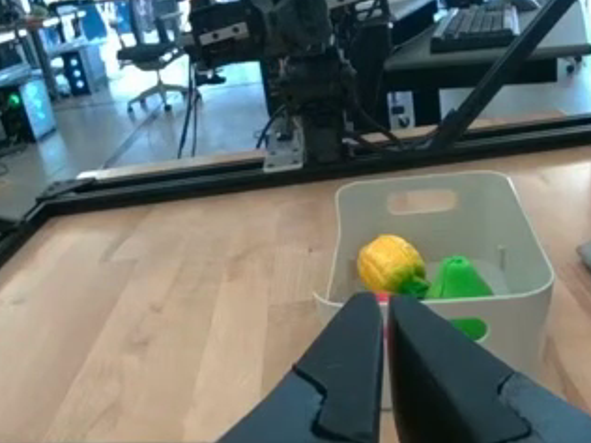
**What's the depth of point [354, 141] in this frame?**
78.8 cm

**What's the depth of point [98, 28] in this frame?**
458.1 cm

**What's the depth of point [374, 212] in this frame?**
50.3 cm

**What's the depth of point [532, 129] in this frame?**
76.8 cm

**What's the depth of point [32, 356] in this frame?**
49.2 cm

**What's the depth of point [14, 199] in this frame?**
324.4 cm

